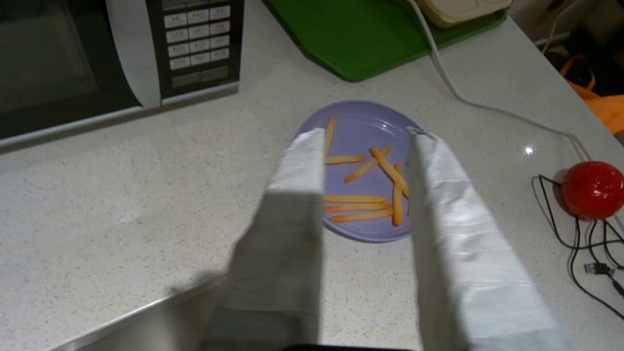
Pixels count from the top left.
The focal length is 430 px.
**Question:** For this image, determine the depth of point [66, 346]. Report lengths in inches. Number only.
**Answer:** 16

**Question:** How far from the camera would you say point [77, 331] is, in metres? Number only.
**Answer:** 0.41

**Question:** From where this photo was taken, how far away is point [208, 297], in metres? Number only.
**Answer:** 0.44

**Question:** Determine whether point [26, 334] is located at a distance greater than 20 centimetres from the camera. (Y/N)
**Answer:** Y

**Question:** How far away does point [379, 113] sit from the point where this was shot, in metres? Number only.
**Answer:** 0.56

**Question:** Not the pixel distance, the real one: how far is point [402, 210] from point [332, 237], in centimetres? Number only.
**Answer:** 9

